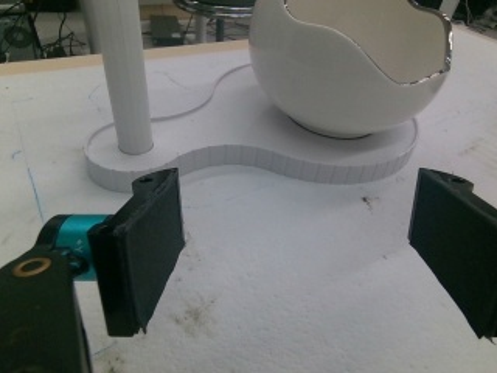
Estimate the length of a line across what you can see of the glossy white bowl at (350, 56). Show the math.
True span ~ 12.1 cm
Edge pixels: (253, 69), (449, 69)
Apparent span = 449 - 253 = 196 px
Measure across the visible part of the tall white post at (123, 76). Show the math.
True span ~ 1.9 cm
Edge pixels: (107, 78), (145, 74)
Apparent span = sqrt((145 - 107)**2 + (78 - 74)**2) = 38 px
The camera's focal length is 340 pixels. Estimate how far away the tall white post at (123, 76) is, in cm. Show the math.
Depth = focal length * true span / apparent span = 340 * 1.9 / 38 = 17.0 cm
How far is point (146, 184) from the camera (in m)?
0.09
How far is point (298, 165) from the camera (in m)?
0.22
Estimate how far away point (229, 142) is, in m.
0.22
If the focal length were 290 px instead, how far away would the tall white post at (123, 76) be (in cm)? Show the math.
Depth = focal length * true span / apparent span = 290 * 1.9 / 38 = 14.5 cm
